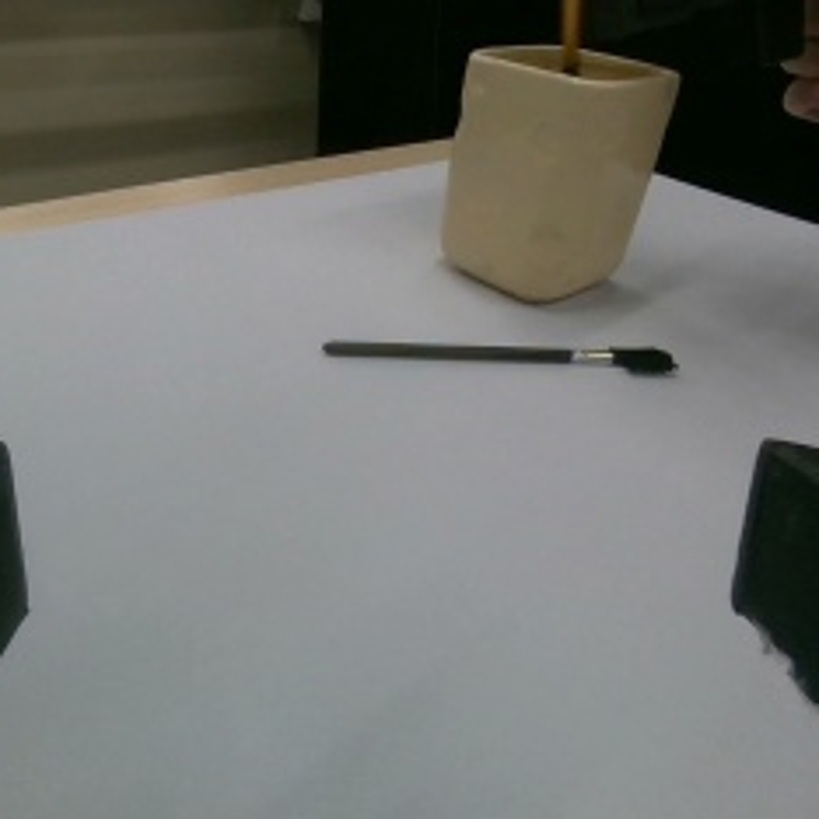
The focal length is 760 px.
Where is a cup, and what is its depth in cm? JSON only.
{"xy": [561, 131], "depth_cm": 33.9}
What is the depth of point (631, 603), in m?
0.226
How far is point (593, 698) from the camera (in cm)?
19.8
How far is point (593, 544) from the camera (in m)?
0.247
